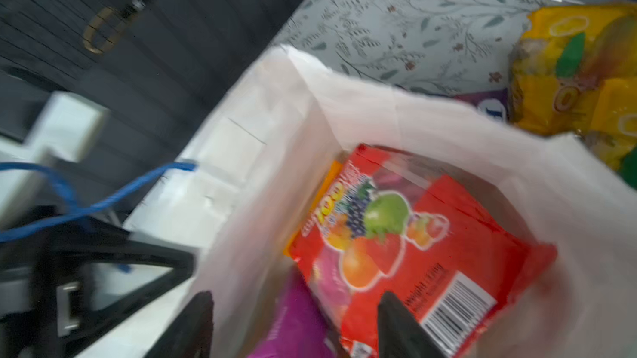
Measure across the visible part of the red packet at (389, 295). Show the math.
Real size: about 14.9 cm
Endpoints: (349, 355), (464, 187)
Size in the image = sqrt((464 - 349)^2 + (355 - 187)^2) = 204 px
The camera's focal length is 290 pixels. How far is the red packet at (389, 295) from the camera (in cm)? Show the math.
Depth = focal length * real size / size in the image = 290 * 14.9 / 204 = 21.2 cm
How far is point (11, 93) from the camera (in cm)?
14.0
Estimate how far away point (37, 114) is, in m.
0.145
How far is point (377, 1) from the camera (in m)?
0.550
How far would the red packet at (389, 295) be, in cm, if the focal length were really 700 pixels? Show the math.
Depth = focal length * real size / size in the image = 700 * 14.9 / 204 = 51.1 cm
